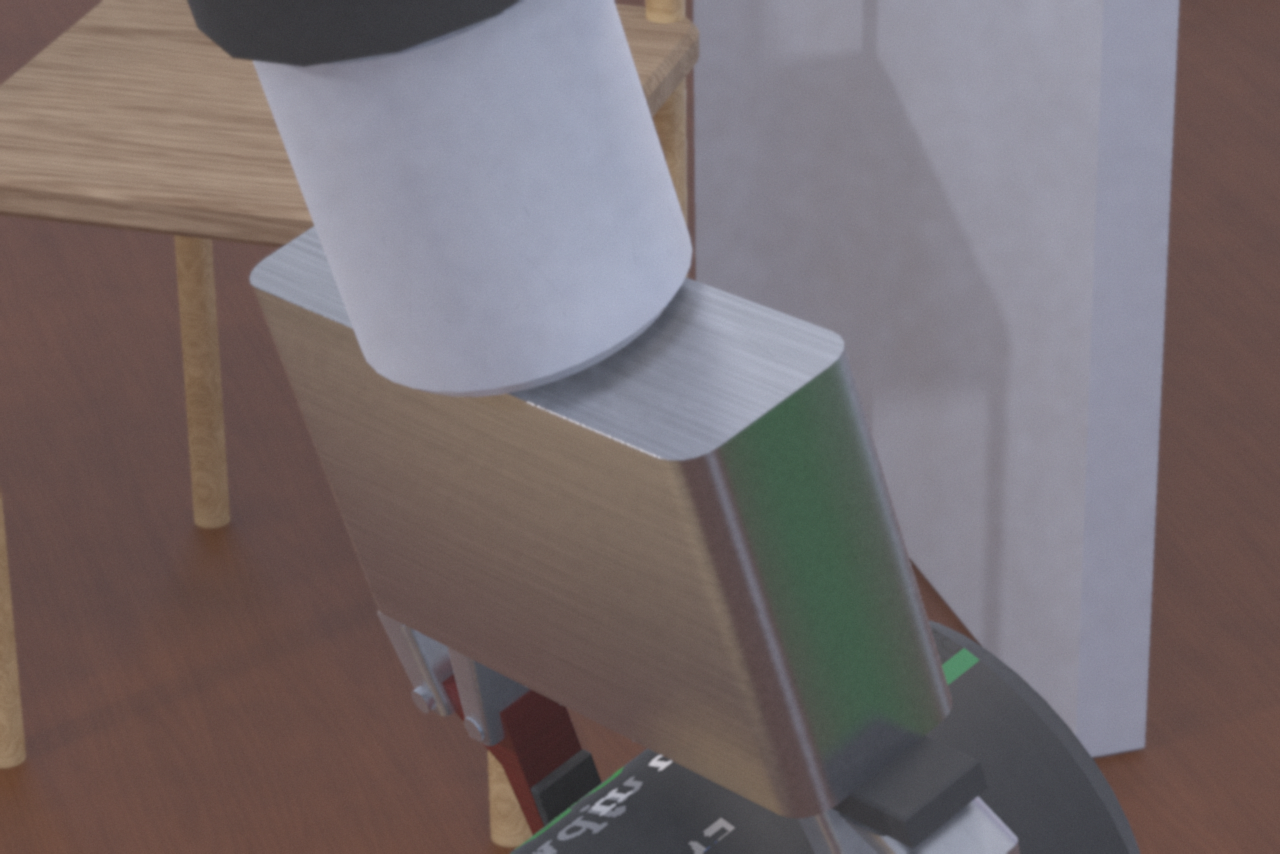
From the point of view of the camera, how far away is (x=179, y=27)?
2942 mm

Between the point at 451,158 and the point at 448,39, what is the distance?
0.70 inches

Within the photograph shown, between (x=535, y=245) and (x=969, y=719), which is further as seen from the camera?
(x=969, y=719)

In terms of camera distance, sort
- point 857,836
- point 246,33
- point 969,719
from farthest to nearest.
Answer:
point 969,719 → point 857,836 → point 246,33

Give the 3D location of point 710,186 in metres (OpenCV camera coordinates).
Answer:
(0.060, -0.206, 3.527)

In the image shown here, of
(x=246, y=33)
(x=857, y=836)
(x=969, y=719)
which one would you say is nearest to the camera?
(x=246, y=33)

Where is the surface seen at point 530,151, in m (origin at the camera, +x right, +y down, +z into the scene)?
(-0.015, -0.038, 0.565)

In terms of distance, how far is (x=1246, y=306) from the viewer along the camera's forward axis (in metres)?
3.589

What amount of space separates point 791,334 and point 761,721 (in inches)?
2.17

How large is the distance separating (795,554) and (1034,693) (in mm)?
104

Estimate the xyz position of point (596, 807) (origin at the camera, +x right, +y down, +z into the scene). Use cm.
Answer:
(-0.7, 6.1, 65.8)

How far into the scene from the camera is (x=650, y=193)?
0.584m

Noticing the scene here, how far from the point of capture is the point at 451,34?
55.4 cm

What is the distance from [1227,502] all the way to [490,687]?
262.7 centimetres

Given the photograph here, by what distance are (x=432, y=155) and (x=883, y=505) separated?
82 millimetres

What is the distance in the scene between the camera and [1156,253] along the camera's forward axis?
107.96 inches

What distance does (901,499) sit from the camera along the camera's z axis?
10.407 ft

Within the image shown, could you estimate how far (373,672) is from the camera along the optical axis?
9.951ft

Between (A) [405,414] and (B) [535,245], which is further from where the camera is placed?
(A) [405,414]

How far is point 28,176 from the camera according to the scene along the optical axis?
8.854 feet

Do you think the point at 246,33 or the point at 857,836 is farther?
the point at 857,836

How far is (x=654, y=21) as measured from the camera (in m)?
2.938

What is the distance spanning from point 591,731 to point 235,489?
19.08 inches
